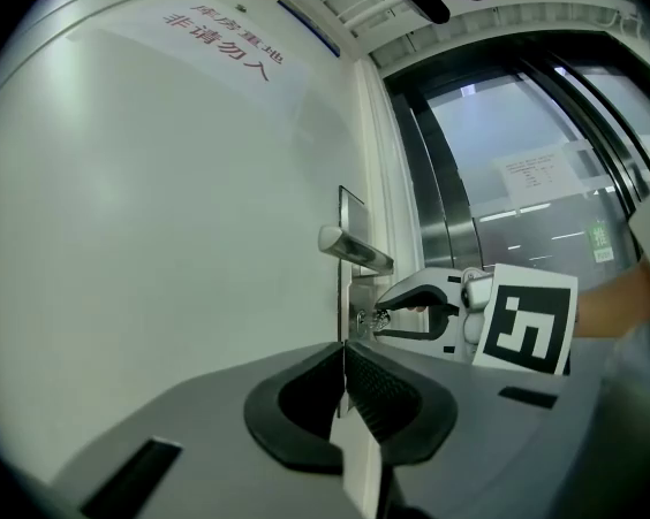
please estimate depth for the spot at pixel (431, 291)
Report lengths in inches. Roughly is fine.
approximately 6 inches

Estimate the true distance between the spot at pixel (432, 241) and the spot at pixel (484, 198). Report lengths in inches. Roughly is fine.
approximately 11 inches

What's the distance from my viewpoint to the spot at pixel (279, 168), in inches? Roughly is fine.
approximately 7 inches

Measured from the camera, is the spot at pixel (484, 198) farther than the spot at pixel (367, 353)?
yes

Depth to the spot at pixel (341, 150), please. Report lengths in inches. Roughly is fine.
approximately 11 inches

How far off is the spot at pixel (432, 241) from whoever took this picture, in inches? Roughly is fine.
approximately 21 inches

